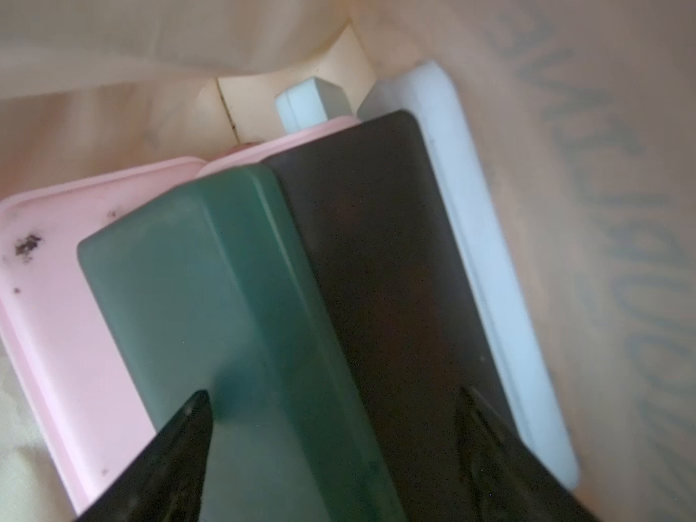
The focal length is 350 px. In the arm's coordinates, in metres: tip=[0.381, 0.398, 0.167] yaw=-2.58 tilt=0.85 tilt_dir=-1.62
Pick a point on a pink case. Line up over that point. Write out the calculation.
Pink case: at (56, 288)
Where the gripper would land: (328, 413)
Error right in the image ~ -0.070 m
Error up in the image ~ 0.032 m
Image right, in the arm's axes = (cos(yaw), sin(yaw)) = (cos(-2.58), sin(-2.58)) = (-0.846, -0.533)
Image up, in the arm's axes = (-sin(yaw), cos(yaw)) = (0.533, -0.846)
Move = error right * image right + error up * image up = -0.070 * (-0.846, -0.533) + 0.032 * (0.533, -0.846) = (0.076, 0.010) m
Goal = tip + move = (0.381, 0.398) + (0.076, 0.010) = (0.457, 0.408) m
Distance to move = sqrt(0.076**2 + 0.010**2) = 0.077 m
Lined up already (within 0.02 m)? 0.077 >= 0.02, so no
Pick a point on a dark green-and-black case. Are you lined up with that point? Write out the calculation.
Dark green-and-black case: at (215, 288)
Where the gripper would land: (328, 413)
Error right in the image ~ -0.032 m
Error up in the image ~ 0.032 m
Image right, in the arm's axes = (cos(yaw), sin(yaw)) = (cos(-2.58), sin(-2.58)) = (-0.846, -0.533)
Image up, in the arm's axes = (-sin(yaw), cos(yaw)) = (0.533, -0.846)
Move = error right * image right + error up * image up = -0.032 * (-0.846, -0.533) + 0.032 * (0.533, -0.846) = (0.044, -0.010) m
Goal = tip + move = (0.381, 0.398) + (0.044, -0.010) = (0.425, 0.388) m
Distance to move = sqrt(0.044**2 + (-0.010)**2) = 0.045 m
Lined up (within 0.02 m)? 0.045 >= 0.02, so no
